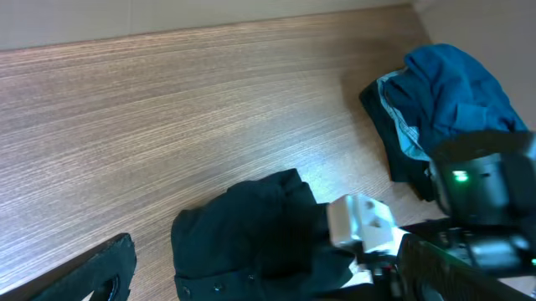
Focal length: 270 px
Is the garment at pixel x=244, y=226 on the gripper's right or left side?
left
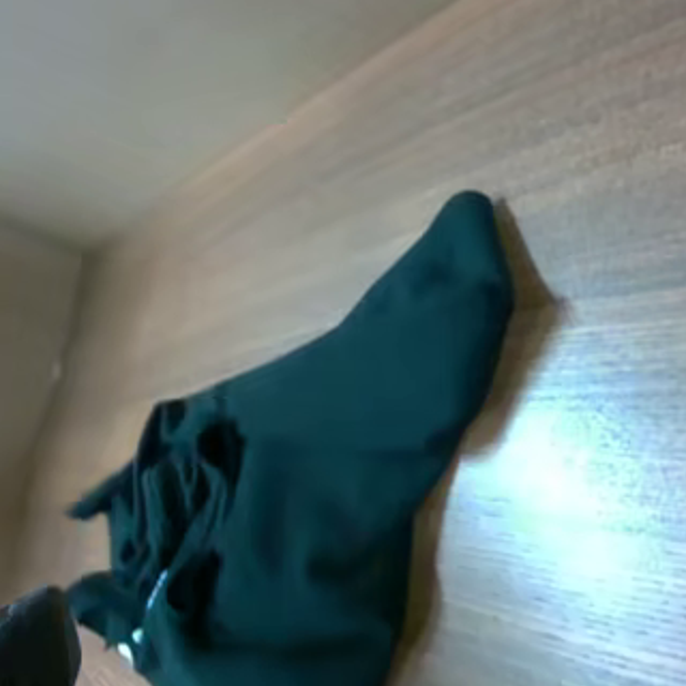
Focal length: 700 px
Is the garment at pixel x=294, y=522 on the gripper's right or left side?
left
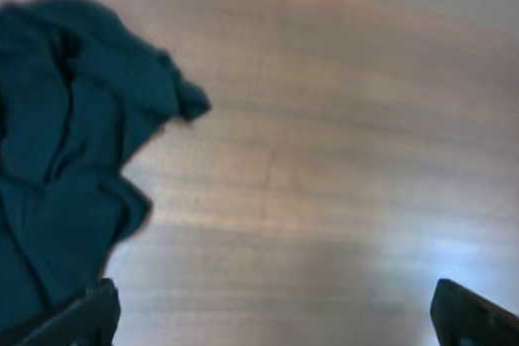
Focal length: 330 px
Is the dark bunched mass at pixel x=39, y=150 on the gripper's right or left side?
left
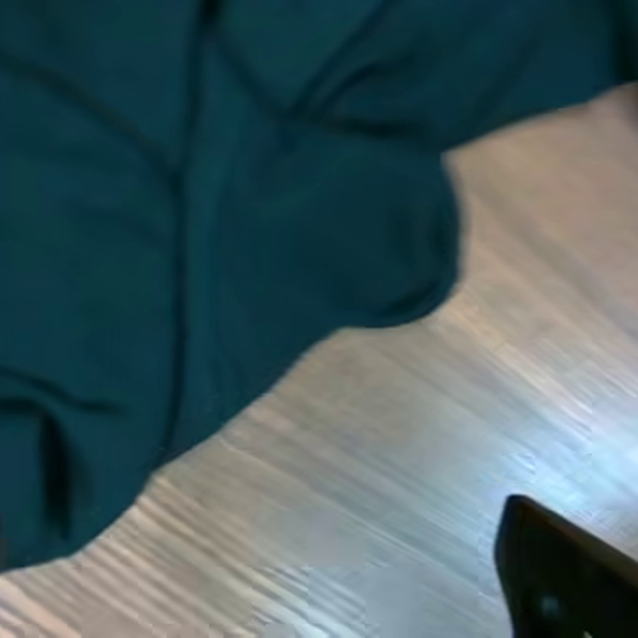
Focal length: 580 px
Is the black garment at pixel x=39, y=231 on the gripper's right or left side?
left
